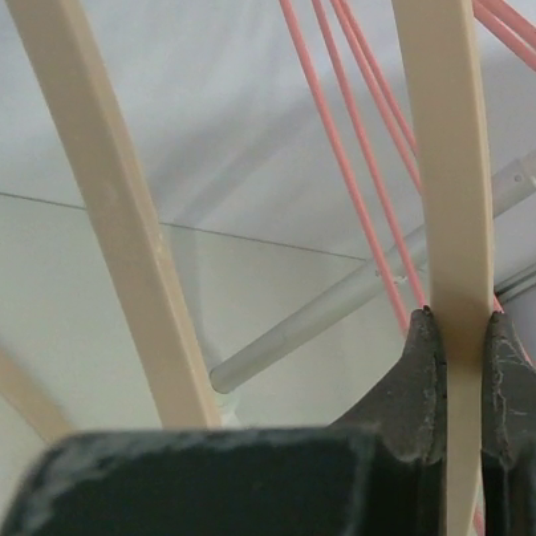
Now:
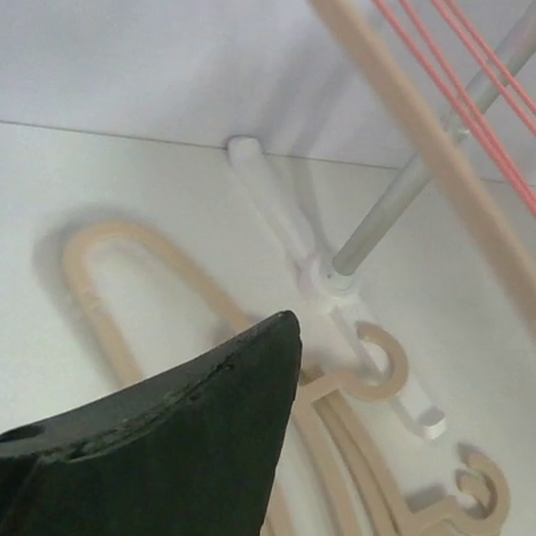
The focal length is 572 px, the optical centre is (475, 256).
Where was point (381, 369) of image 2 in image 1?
hidden
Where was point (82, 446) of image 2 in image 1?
on the gripper
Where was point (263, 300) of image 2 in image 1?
[112, 416]
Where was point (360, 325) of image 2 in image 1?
hidden
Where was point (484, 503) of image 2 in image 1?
out of view
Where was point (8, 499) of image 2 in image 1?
on the gripper
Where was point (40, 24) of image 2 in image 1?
out of view
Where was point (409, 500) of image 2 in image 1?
out of view
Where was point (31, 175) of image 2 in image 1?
out of view
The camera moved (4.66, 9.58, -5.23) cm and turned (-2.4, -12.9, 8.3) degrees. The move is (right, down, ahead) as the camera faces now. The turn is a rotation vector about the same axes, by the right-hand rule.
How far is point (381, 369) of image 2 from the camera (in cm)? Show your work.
In image 1: hidden, so can't triangulate
Depth by eye ~ 56.9 cm
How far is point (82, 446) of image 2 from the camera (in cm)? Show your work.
In image 1: it moves with the camera, so can't triangulate
Depth by eye ~ 6.7 cm
